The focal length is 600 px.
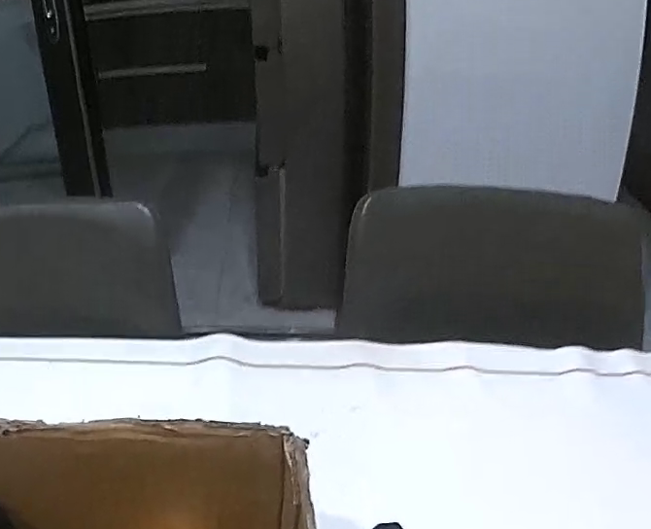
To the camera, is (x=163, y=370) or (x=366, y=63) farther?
(x=366, y=63)

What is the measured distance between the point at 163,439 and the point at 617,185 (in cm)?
144.2

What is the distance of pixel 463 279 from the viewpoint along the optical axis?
1.979 ft

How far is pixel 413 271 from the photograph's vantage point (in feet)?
1.950

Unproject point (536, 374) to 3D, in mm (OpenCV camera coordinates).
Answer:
(204, 94, 540)

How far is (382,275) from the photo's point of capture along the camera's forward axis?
1.934ft

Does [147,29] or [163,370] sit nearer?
[163,370]

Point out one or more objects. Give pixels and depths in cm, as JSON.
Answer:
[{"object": "table", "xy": [496, 441], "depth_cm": 46.2}]

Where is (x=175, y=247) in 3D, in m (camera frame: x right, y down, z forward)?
(-0.541, -0.066, 2.136)

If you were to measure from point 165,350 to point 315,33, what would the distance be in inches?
43.34

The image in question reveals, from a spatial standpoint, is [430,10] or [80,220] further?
[430,10]

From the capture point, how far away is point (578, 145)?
1341mm

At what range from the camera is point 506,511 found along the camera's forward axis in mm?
402

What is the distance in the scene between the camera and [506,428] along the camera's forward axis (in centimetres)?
47.6

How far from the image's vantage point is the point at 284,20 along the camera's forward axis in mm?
1393

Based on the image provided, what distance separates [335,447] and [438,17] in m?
1.018

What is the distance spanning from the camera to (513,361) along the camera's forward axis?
1.800 ft

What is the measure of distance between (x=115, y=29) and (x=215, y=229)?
4.579ft
